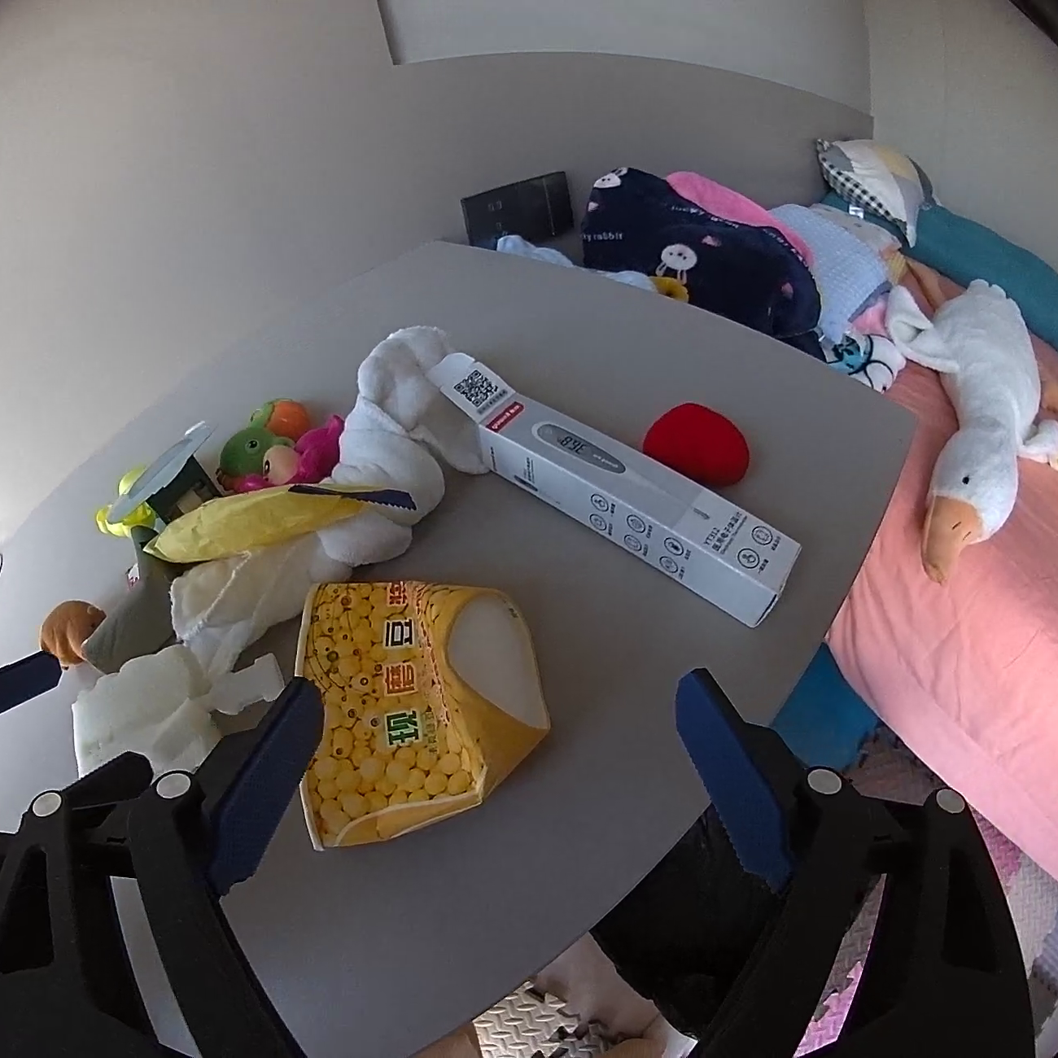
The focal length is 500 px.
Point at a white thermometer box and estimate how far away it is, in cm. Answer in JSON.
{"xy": [627, 505], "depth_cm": 17.9}
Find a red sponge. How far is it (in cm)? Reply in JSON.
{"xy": [697, 444], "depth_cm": 20.2}
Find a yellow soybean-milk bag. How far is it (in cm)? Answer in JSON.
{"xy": [400, 726], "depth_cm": 15.5}
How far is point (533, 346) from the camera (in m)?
0.30
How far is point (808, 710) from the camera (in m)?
0.80
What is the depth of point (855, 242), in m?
0.65
